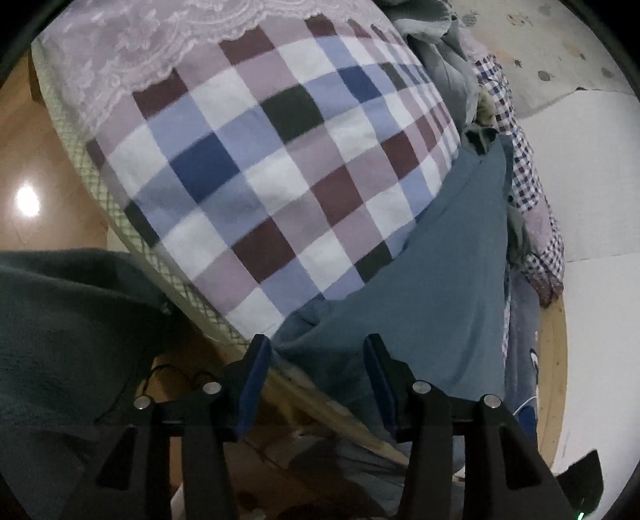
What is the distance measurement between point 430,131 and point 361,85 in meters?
0.078

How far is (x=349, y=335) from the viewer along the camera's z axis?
0.133m

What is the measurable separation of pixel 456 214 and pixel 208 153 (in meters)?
0.165

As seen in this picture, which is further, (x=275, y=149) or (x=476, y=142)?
(x=476, y=142)

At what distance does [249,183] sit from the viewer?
10.3 centimetres

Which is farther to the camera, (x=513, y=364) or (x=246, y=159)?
(x=513, y=364)

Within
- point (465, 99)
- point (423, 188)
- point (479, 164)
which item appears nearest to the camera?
point (423, 188)

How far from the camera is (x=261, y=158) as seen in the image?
3.99 inches

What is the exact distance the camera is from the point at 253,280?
11.9cm

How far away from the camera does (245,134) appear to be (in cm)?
9.5

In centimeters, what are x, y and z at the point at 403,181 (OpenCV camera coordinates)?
(5.3, -5.7, 13.2)

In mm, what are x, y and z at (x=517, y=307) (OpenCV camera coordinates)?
(960, 141, 876)

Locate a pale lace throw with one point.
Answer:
(132, 52)

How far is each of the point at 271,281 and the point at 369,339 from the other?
0.056 m

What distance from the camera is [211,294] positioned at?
114mm

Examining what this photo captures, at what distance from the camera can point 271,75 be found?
88 millimetres

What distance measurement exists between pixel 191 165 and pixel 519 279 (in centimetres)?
141.8

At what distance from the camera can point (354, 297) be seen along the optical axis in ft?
0.453
